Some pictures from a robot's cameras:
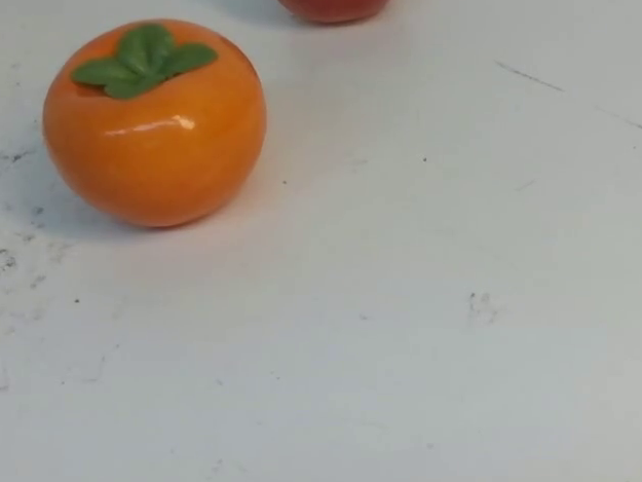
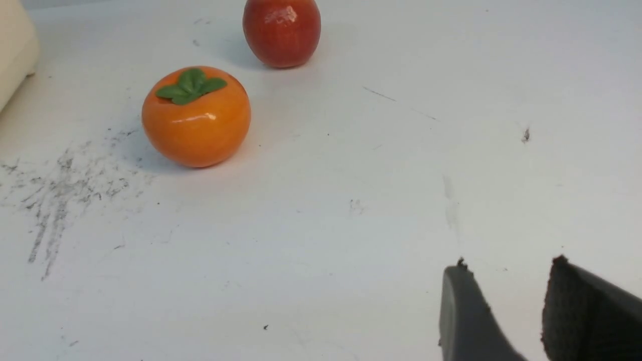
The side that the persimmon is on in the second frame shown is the left.
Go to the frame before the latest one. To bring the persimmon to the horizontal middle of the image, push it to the right.
